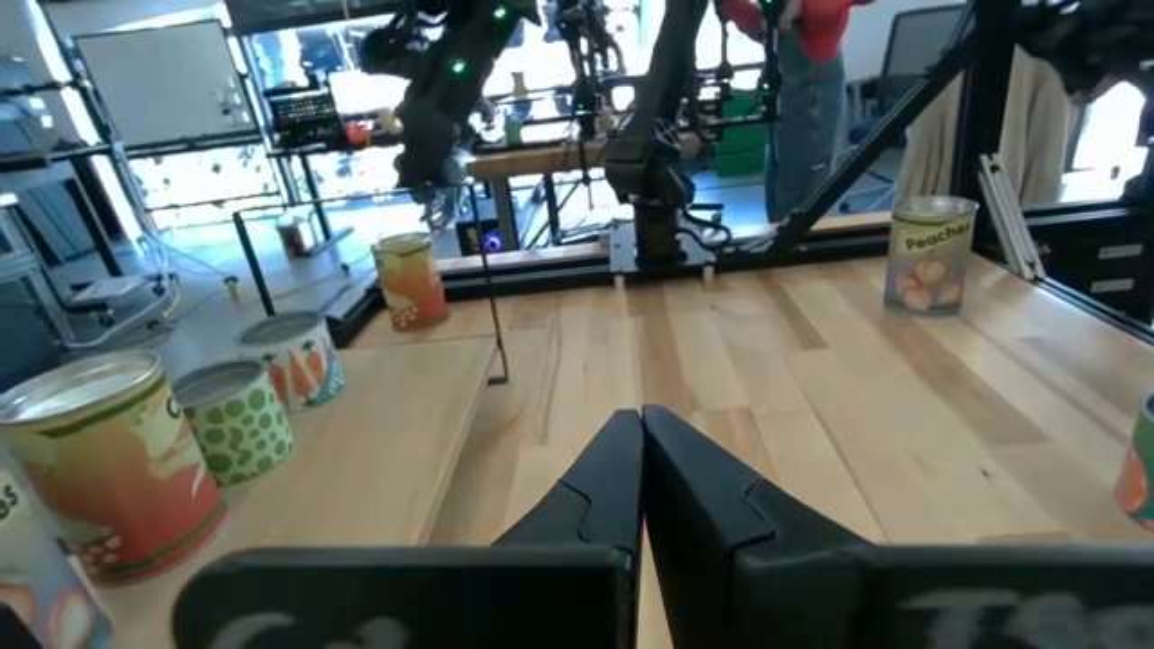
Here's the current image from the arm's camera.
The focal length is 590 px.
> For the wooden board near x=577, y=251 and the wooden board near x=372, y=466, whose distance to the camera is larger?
The wooden board near x=577, y=251
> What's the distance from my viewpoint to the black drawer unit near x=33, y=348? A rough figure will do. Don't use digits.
Two thousand six hundred forty-nine millimetres
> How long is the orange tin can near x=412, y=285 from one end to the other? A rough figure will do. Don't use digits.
One hundred four millimetres
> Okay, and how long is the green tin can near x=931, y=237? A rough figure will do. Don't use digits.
One hundred four millimetres
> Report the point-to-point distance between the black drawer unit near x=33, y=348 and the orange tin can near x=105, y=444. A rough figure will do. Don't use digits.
Three thousand three hundred fifteen millimetres
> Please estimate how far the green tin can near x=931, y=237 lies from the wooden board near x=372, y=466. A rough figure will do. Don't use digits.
Four hundred ninety-one millimetres
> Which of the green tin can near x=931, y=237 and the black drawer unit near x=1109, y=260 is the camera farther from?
The black drawer unit
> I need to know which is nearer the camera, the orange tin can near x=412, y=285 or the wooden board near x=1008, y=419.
The wooden board
